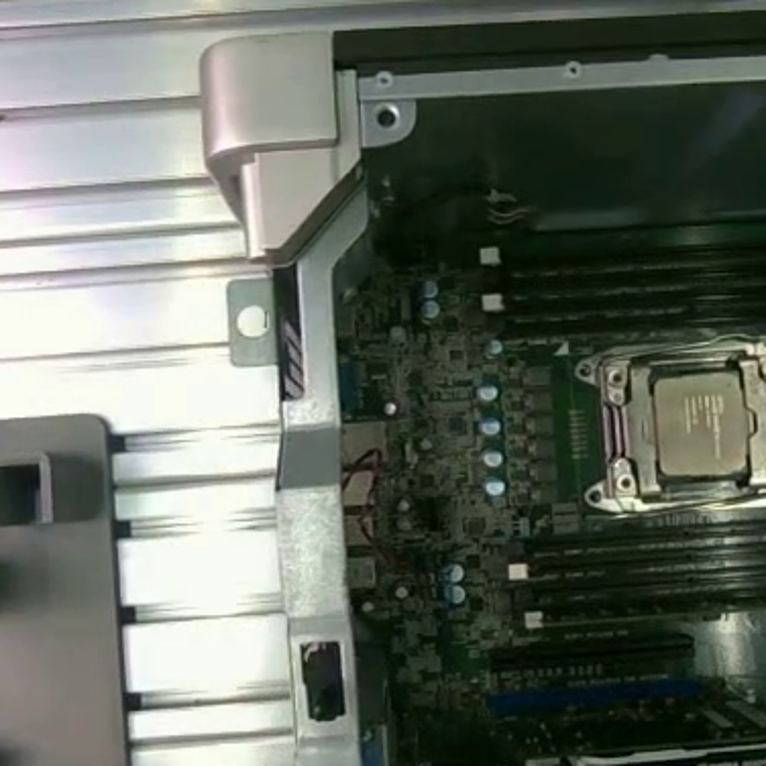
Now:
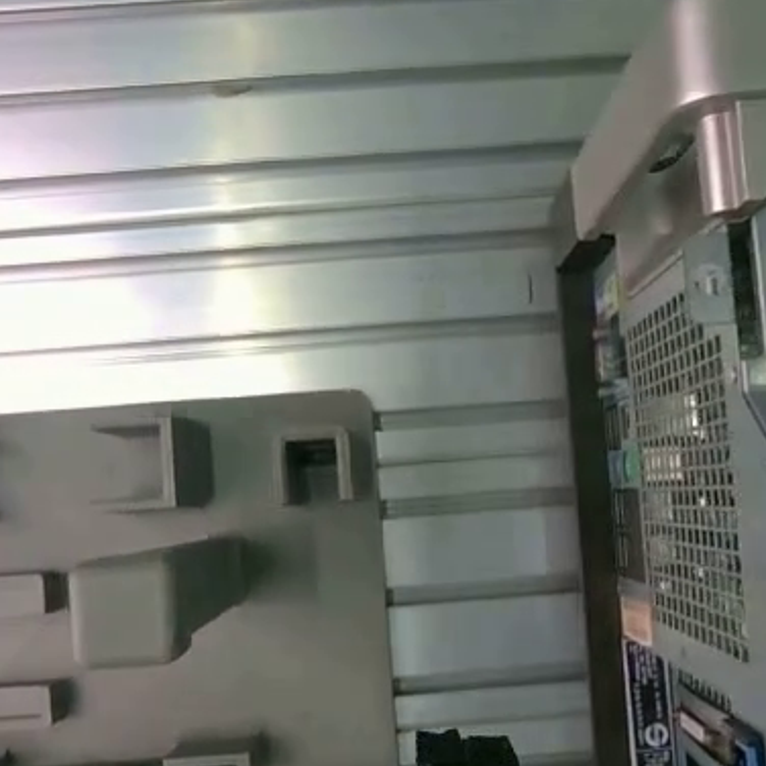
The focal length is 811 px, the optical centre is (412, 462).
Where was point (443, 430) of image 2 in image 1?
[176, 453]
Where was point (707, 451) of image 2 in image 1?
hidden
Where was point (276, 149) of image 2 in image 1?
[25, 179]
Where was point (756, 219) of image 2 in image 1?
[301, 264]
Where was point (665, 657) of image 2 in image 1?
hidden
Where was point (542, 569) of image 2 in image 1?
[271, 588]
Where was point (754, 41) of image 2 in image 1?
[270, 96]
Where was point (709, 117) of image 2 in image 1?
[247, 166]
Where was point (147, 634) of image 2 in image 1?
out of view
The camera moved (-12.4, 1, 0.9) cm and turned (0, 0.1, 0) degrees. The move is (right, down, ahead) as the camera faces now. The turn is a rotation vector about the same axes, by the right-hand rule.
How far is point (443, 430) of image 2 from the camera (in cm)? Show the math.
Match in image 1: (176, 453)
Lens distortion: small
With the camera's turn undone = (176, 453) rotated by (0, -0.1, 0) degrees = (174, 453)
Shift in x = 174 - 443 = -269 px
Pixels from centre = 174 - 412 = -238 px
Depth = (focal length · move right - pixels from centre · move ahead) / shift = (811 · (-12.4) - (-238) · 0.9) / (-269) = (-10056.4 - (-214.2)) / (-269) = -9842.2 / (-269) = 36.6 cm
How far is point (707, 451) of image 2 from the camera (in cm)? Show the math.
Match in image 1: hidden, so can't triangulate
Depth by eye ≈ 23.8 cm
